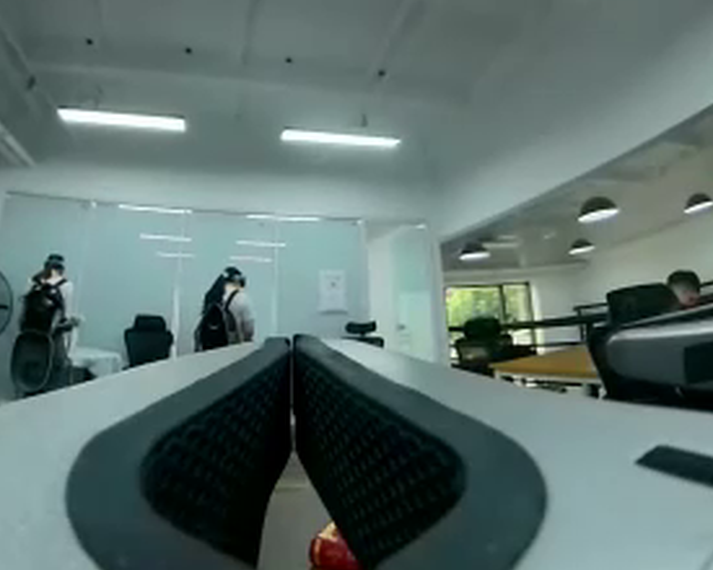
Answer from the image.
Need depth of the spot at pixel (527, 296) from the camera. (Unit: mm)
7310 mm
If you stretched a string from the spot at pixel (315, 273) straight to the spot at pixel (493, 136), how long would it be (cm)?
261.8 cm
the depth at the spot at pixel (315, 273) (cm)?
471.7 cm
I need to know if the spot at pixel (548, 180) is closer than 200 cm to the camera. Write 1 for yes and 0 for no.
0
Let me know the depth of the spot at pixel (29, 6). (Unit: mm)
2217 mm
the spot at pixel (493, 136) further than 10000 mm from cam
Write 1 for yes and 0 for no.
0
